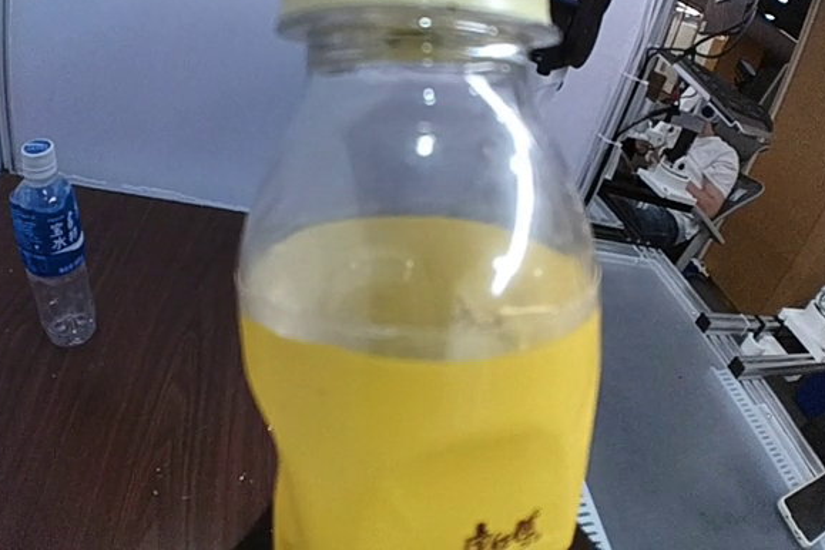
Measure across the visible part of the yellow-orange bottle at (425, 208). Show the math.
Real size ≈ 4.4 cm
Edge pixels: (252, 208), (579, 208)
Apparent size = 579 - 252 = 327 px
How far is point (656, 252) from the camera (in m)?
0.946
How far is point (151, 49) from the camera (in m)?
0.590
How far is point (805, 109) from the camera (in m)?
1.974
